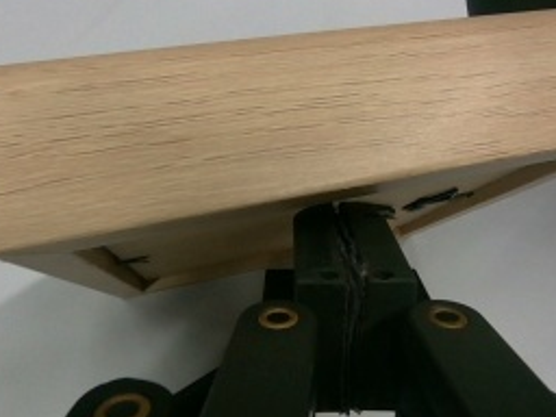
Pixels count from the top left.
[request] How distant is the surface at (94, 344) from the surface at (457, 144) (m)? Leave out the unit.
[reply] 0.144
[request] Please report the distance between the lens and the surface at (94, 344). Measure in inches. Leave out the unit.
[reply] 6.6
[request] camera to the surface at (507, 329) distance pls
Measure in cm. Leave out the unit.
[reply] 17.8
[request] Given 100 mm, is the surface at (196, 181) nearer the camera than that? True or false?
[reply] True
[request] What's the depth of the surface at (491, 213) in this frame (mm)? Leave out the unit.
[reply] 211
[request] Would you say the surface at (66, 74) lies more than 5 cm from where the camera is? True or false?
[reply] True
